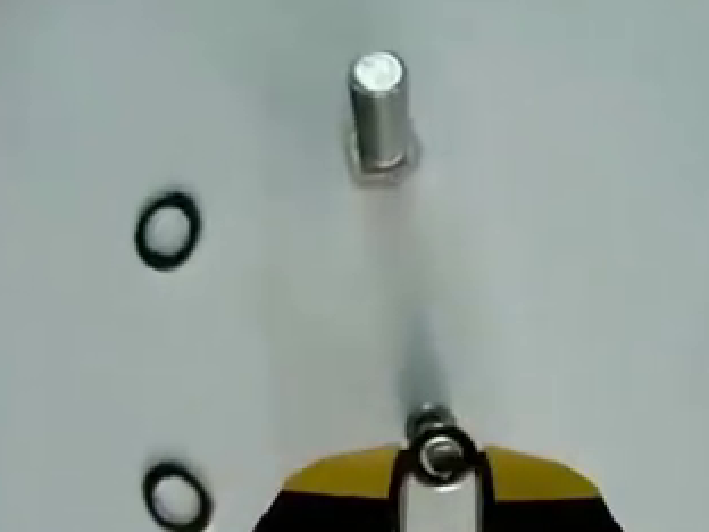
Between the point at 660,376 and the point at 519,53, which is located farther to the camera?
the point at 519,53

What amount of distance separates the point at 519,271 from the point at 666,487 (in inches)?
4.92

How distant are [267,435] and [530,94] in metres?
0.194

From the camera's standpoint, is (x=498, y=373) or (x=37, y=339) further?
(x=37, y=339)

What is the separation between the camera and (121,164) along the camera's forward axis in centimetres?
21.9

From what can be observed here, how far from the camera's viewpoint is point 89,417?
0.199 m

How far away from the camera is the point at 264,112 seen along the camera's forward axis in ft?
0.709

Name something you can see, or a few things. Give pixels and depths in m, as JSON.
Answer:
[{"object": "large bolt", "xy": [378, 112], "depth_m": 0.151}, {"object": "small washer", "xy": [439, 451], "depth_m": 0.127}]

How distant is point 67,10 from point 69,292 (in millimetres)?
191

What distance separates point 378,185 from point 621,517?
0.607ft

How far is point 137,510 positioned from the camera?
190mm

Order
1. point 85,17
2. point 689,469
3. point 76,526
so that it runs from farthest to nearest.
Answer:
point 85,17 → point 76,526 → point 689,469

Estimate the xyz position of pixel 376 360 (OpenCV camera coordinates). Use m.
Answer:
(0.008, 0.038, 0.192)

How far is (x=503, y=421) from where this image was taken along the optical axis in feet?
0.600

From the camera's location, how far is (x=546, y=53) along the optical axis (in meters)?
0.209

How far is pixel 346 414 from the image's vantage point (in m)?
0.189

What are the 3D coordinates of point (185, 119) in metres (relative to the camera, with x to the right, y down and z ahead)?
(-0.085, -0.070, 0.220)

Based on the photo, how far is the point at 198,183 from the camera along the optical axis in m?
0.213
